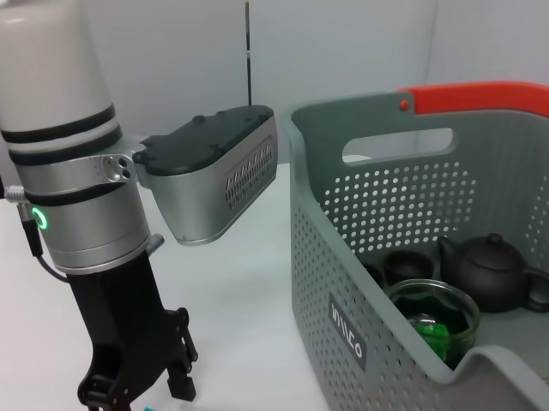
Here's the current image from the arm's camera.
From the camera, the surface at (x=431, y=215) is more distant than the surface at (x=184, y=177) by 271mm.
